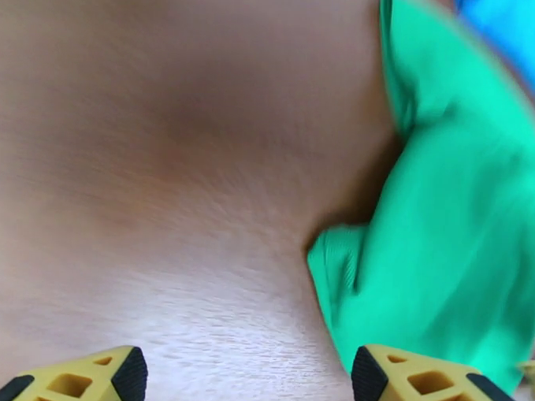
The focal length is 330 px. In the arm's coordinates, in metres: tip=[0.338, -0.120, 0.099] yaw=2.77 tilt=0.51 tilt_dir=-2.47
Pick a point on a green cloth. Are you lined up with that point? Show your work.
Green cloth: pixel (444, 278)
Going straight down, the gripper lands at: (215, 278)
Error right in the picture ≈ 0.175 m
Error up in the picture ≈ -0.022 m
Picture right, in the arm's axes = (cos(yaw), sin(yaw)) = (cos(2.77), sin(2.77)) = (-0.932, 0.363)
Picture up, in the arm's axes = (-sin(yaw), cos(yaw)) = (-0.363, -0.932)
Move = error right × picture right + error up × picture up = 0.175 × (-0.932, 0.363) + (-0.022) × (-0.363, -0.932) = (-0.155, 0.084) m
Target = tip + move = (0.338, -0.120) + (-0.155, 0.084) = (0.183, -0.036) m
Distance to move = √((-0.155)² + 0.084²) = 0.176 m
Lined up (within 0.02 m)? 0.176 ≥ 0.02, so no
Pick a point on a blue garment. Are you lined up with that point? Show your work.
Blue garment: pixel (490, 9)
Going straight down, the gripper lands at: (215, 278)
Error right in the picture ≈ 0.227 m
Error up in the picture ≈ 0.208 m
Picture right, in the arm's axes = (cos(yaw), sin(yaw)) = (cos(2.77), sin(2.77)) = (-0.932, 0.363)
Picture up, in the arm's axes = (-sin(yaw), cos(yaw)) = (-0.363, -0.932)
Move = error right × picture right + error up × picture up = 0.227 × (-0.932, 0.363) + 0.208 × (-0.363, -0.932) = (-0.287, -0.111) m
Target = tip + move = (0.338, -0.120) + (-0.287, -0.111) = (0.051, -0.231) m
Distance to move = √((-0.287)² + (-0.111)²) = 0.308 m
Lined up (within 0.02 m)? 0.308 ≥ 0.02, so no
